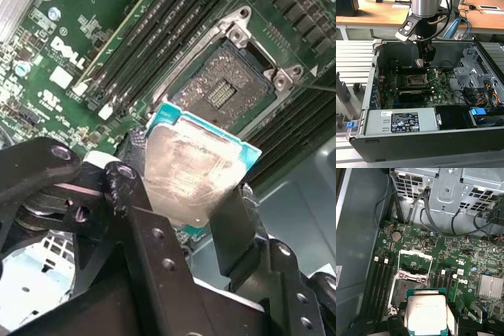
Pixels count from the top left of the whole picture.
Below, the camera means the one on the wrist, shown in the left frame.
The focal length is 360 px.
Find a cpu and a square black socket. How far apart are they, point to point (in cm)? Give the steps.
Cpu: at (190, 168), depth ≈ 14.2 cm
Square black socket: at (222, 78), depth ≈ 25.3 cm
Difference across the image ≈ 8.0 cm
Depth difference = 25.3 - 14.2 = 11.1 cm
Distance = sqrt(difference across the image^2 + depth difference^2) = sqrt(8.0^2 + 11.1^2) = 13.7 cm
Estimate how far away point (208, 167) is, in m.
0.142
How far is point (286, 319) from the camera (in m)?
0.083
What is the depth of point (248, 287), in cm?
11.1
